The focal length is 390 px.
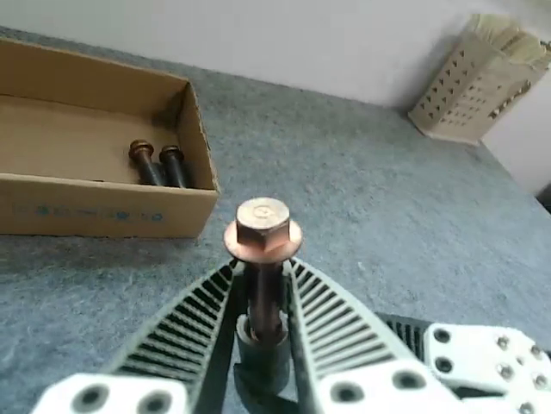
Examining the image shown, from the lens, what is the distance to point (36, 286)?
0.750ft

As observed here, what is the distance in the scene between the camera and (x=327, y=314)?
9.6 cm

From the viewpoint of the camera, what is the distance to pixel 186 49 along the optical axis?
46.6 centimetres

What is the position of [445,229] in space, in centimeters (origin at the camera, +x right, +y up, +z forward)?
(20.1, -2.9, 46.2)

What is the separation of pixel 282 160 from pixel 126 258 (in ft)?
0.69

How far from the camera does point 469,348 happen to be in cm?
11.7

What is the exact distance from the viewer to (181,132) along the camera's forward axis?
0.36 metres

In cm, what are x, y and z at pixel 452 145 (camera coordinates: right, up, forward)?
(30.1, 10.3, 66.7)

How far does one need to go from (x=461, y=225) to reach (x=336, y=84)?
272mm

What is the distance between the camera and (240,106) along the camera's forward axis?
0.47m

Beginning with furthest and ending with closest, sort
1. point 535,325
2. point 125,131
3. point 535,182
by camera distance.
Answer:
1. point 535,182
2. point 535,325
3. point 125,131

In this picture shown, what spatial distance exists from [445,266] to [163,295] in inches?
11.65

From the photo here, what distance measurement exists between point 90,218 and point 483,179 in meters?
0.58

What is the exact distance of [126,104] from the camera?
13.83 inches

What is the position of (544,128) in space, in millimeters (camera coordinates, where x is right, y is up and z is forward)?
(523, 151, 757)

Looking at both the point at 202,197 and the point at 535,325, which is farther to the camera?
the point at 535,325

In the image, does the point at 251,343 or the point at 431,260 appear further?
the point at 431,260

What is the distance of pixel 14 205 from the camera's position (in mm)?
223

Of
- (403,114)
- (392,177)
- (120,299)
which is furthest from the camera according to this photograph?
(403,114)

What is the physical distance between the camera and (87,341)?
0.720 feet

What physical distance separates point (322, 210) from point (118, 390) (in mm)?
330

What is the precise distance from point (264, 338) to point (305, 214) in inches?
10.47

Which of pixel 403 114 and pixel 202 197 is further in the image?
pixel 403 114
